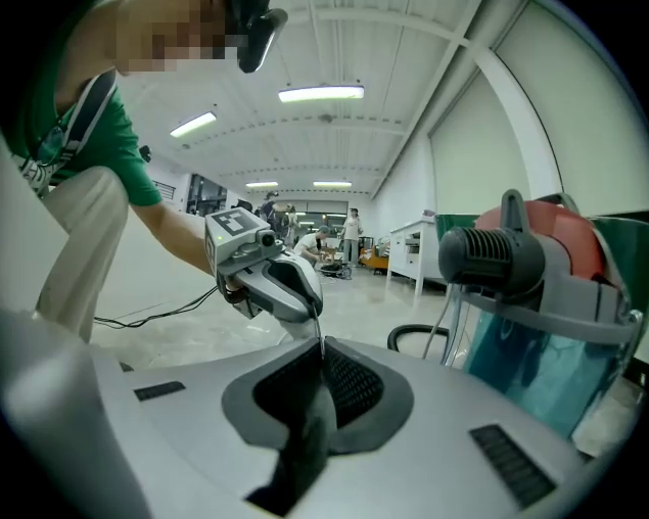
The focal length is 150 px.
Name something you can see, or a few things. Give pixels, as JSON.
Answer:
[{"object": "vacuum cleaner", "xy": [540, 305]}]

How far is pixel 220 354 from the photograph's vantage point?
41.3cm

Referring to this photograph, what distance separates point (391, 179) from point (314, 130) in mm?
2345

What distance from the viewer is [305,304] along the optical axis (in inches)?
6.11

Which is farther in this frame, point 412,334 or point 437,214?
point 437,214

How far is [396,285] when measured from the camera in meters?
1.873

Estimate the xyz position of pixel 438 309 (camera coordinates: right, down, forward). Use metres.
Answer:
(0.878, 0.377, 0.991)

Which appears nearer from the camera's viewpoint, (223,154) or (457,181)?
(457,181)

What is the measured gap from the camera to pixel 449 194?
170.3 centimetres

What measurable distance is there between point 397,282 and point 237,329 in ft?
6.841

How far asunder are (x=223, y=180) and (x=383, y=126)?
5.226m

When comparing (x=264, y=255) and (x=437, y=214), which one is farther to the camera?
(x=437, y=214)

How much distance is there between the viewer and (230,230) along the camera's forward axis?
0.189 m

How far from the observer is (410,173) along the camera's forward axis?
8.529 feet

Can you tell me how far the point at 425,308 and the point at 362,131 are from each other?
342.2 centimetres

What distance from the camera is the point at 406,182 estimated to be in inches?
110.37

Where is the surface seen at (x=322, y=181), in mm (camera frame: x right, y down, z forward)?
(-64, -2480, 4581)

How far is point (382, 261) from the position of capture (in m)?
2.709
